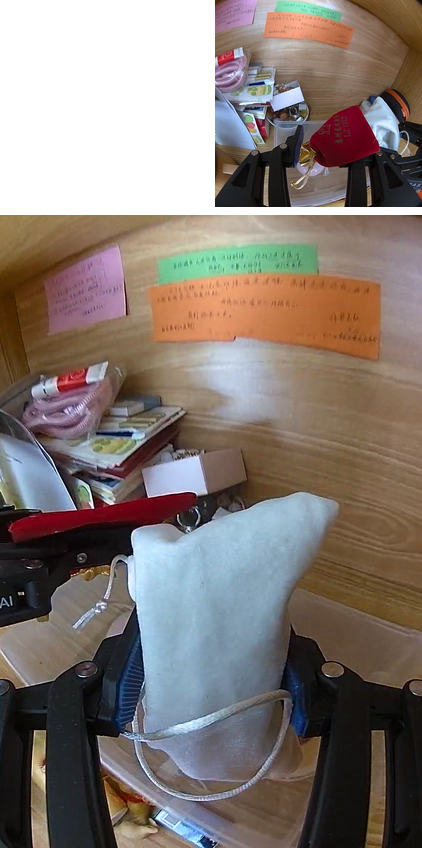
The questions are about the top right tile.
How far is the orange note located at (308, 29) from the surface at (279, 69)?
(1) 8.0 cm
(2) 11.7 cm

2

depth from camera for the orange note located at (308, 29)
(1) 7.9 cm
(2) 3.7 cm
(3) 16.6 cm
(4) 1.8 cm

3

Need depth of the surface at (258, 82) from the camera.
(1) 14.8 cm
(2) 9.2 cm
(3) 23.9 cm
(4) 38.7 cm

1

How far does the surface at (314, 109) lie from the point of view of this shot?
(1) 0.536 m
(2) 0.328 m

2

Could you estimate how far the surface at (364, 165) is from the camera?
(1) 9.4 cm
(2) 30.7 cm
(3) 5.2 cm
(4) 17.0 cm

3

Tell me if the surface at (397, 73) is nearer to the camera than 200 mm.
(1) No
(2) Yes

1

